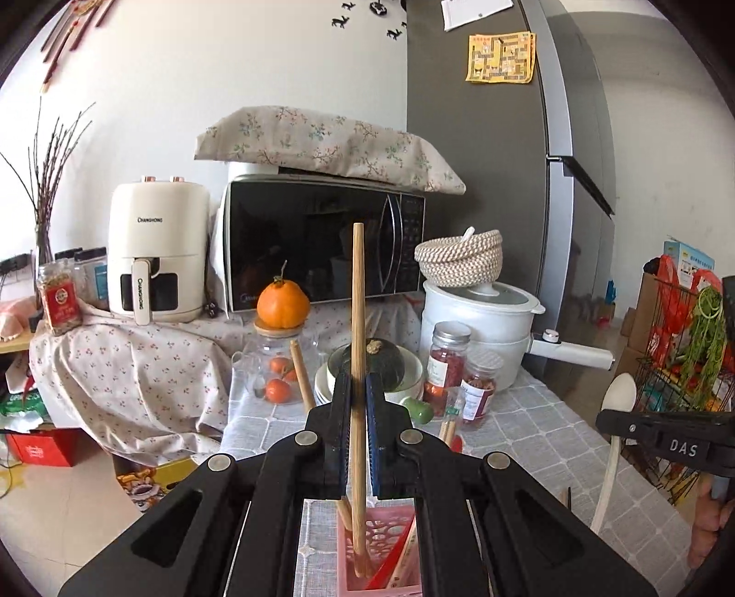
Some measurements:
Question: Where in the image do you see a pink utensil basket, and how far from the camera (in metres)?
Answer: (x=381, y=547), 0.18 m

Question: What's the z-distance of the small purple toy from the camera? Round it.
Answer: This photo doesn't show any small purple toy.

Question: microwave visible? Write 1 for yes and 0 for no.
Answer: 1

